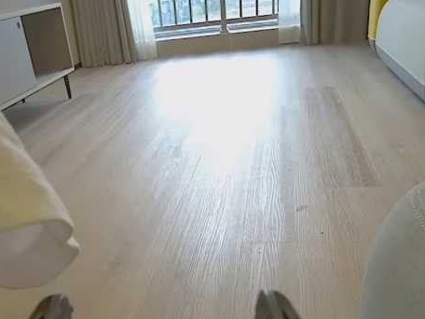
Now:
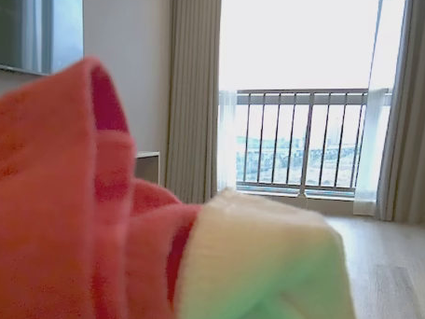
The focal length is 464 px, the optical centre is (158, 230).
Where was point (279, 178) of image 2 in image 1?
[197, 15]
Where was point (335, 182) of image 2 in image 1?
[256, 10]
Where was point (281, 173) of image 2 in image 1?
[199, 8]
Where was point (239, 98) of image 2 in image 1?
out of view
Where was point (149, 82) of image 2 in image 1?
out of view
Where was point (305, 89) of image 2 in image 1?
out of view
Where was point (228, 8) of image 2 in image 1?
out of view
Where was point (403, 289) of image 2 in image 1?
[333, 104]
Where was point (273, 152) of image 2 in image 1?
out of view
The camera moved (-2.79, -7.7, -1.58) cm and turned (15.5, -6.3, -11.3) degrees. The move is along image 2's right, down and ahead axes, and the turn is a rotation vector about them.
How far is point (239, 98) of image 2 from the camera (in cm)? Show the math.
In image 1: out of view, so can't triangulate
Depth ≈ 353.9 cm
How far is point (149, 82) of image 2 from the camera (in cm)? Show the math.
In image 1: out of view, so can't triangulate
Depth ≈ 324.7 cm
